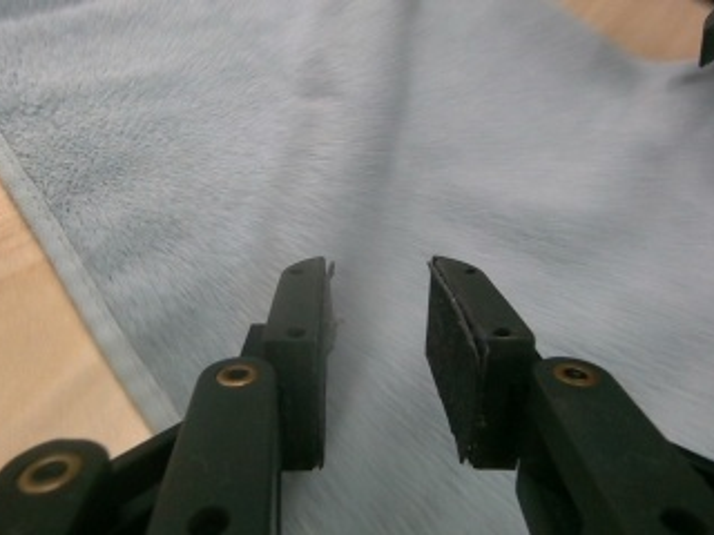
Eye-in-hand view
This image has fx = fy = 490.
How much more remote from the camera is the point at (21, 32) than the stitched hem near (50, 224)?
38 mm

What's the depth of the point at (587, 395) in this frame?
67 mm

I'd like the distance from the camera to the point at (322, 128).
187 mm

In this picture, how far from the camera is the point at (503, 128)?
230 mm

